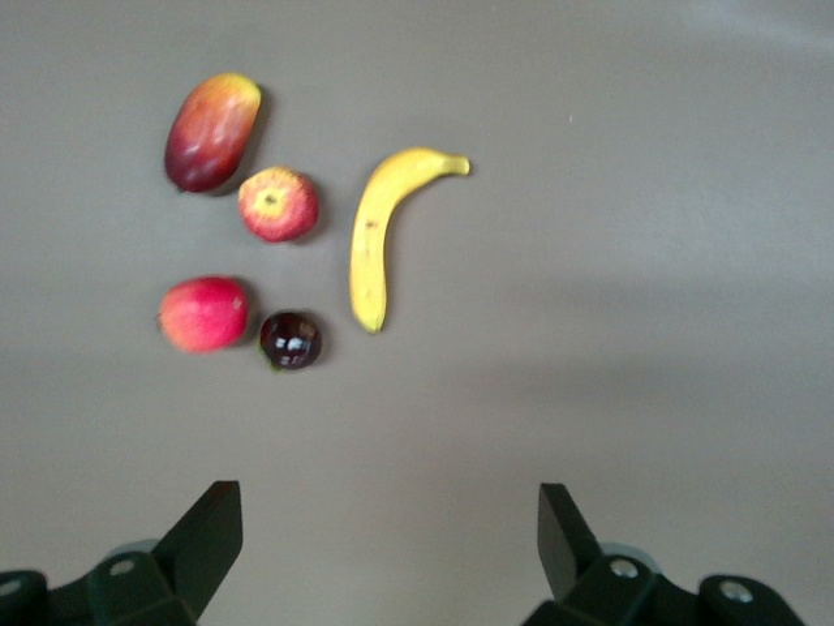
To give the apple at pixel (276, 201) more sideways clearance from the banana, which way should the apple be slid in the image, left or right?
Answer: Left.
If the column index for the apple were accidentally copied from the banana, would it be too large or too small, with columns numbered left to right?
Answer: Too large.
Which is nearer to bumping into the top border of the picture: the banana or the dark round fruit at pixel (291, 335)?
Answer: The banana.
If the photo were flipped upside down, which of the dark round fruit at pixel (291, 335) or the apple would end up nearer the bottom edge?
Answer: The apple.
